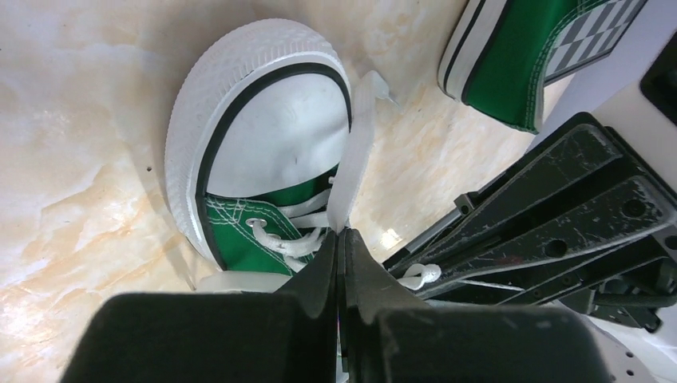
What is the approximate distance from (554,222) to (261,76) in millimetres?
138

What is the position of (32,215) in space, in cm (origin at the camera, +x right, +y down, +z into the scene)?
(-11.7, 0.9, 12.8)

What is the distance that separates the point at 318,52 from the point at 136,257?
13.8 centimetres

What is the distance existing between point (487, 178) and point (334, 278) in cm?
56.4

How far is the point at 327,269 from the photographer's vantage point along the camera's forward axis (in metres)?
0.098

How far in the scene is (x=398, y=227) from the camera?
437 millimetres

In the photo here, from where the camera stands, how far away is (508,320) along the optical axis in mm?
33

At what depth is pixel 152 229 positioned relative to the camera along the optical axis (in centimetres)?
17.1

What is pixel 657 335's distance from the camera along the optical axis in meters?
0.258

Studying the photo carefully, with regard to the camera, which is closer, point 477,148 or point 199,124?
point 199,124

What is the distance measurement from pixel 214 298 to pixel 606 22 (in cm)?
53.7

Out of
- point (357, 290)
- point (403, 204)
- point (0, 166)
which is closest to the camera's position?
point (357, 290)

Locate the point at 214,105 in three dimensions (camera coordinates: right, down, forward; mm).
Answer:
(-44, -29, 116)

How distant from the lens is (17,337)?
6.21 inches

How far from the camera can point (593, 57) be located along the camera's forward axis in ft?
1.547

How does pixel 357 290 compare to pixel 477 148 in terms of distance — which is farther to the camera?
pixel 477 148

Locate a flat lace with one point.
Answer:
(354, 152)

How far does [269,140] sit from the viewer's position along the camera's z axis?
0.128m
